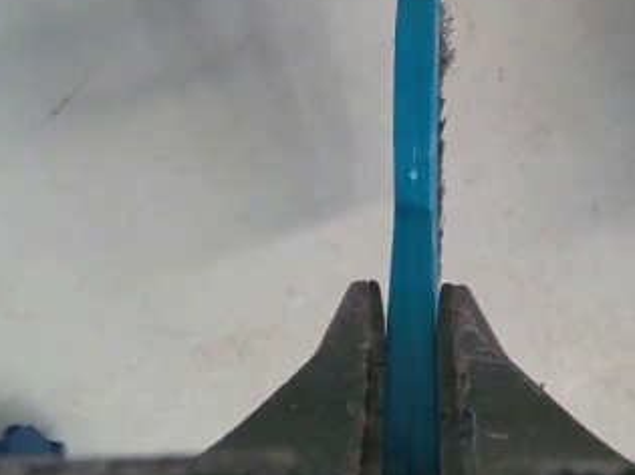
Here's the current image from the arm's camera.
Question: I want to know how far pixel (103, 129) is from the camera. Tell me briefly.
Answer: Estimated at 27.9 cm.

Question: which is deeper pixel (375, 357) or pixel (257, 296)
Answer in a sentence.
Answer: That's pixel (257, 296).

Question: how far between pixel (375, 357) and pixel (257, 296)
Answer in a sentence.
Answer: That's roughly 18.8 cm.

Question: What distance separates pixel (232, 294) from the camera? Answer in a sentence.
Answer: It's about 29.0 cm away.

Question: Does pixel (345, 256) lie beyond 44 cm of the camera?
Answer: No.

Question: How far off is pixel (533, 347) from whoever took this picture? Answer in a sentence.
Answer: The camera is 31.4 cm from pixel (533, 347).

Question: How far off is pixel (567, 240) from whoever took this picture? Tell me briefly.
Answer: 31.7 cm, roughly.

